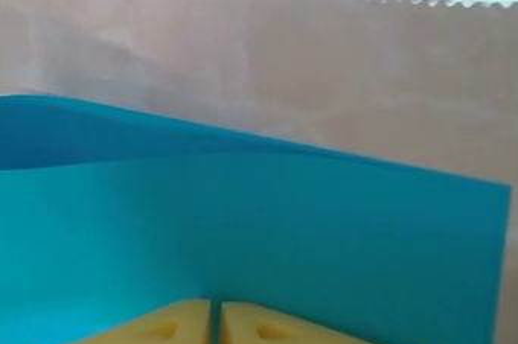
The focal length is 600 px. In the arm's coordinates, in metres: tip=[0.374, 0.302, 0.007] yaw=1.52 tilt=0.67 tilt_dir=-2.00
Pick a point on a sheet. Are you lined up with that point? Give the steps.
Sheet: at (233, 216)
Spot straight below the gripper: (222, 326)
Error right in the picture: about 0.004 m
Error up in the picture: about 0.020 m
Picture right, in the arm's axes = (cos(yaw), sin(yaw)) = (cos(1.52), sin(1.52)) = (0.051, 0.999)
Picture up, in the arm's axes = (-sin(yaw), cos(yaw)) = (-0.999, 0.051)
Move = error right * picture right + error up * picture up = 0.004 * (0.051, 0.999) + 0.020 * (-0.999, 0.051) = (-0.020, 0.005) m
New position = tip + move = (0.374, 0.302) + (-0.020, 0.005) = (0.354, 0.307) m
Distance to move = sqrt((-0.020)^2 + 0.005^2) = 0.021 m
Lined up (within 0.02 m)? 0.021 >= 0.02, so no
